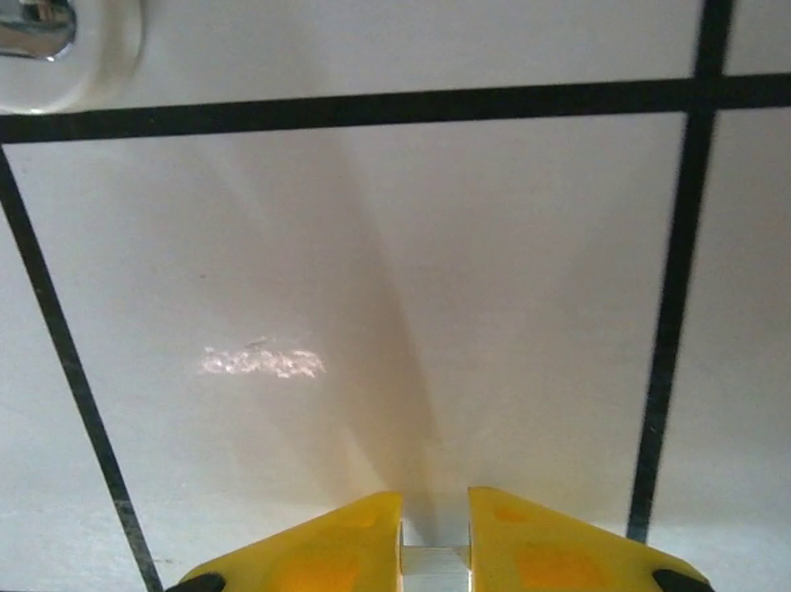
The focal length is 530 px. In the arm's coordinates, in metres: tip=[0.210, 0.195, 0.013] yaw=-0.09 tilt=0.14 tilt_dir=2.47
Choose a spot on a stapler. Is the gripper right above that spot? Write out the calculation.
Stapler: pixel (36, 37)
Spot straight below the gripper: (437, 501)
Offset right in the picture ~ -0.043 m
Offset up in the picture ~ 0.075 m
Picture right, in the arm's axes = (cos(yaw), sin(yaw)) = (cos(-0.09), sin(-0.09)) = (0.996, -0.090)
Picture up, in the arm's axes = (-sin(yaw), cos(yaw)) = (0.090, 0.996)
Move = offset right * picture right + offset up * picture up = -0.043 * (0.996, -0.090) + 0.075 * (0.090, 0.996) = (-0.036, 0.079) m
Goal = tip + move = (0.210, 0.195) + (-0.036, 0.079) = (0.174, 0.274) m
Length of the move = sqrt((-0.036)**2 + 0.079**2) = 0.087 m
Lined up (within 0.02 m)? 0.087 >= 0.02, so no
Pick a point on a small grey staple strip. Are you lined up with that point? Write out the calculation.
Small grey staple strip: pixel (436, 586)
Spot straight below the gripper: (437, 501)
Offset right in the picture ~ 0.000 m
Offset up in the picture ~ -0.019 m
Picture right, in the arm's axes = (cos(yaw), sin(yaw)) = (cos(-0.09), sin(-0.09)) = (0.996, -0.090)
Picture up, in the arm's axes = (-sin(yaw), cos(yaw)) = (0.090, 0.996)
Move = offset right * picture right + offset up * picture up = 0.000 * (0.996, -0.090) + (-0.019) * (0.090, 0.996) = (-0.002, -0.019) m
Goal = tip + move = (0.210, 0.195) + (-0.002, -0.019) = (0.208, 0.176) m
Length of the move = sqrt((-0.002)**2 + (-0.019)**2) = 0.019 m
Lined up (within 0.02 m)? 0.019 < 0.02, so yes
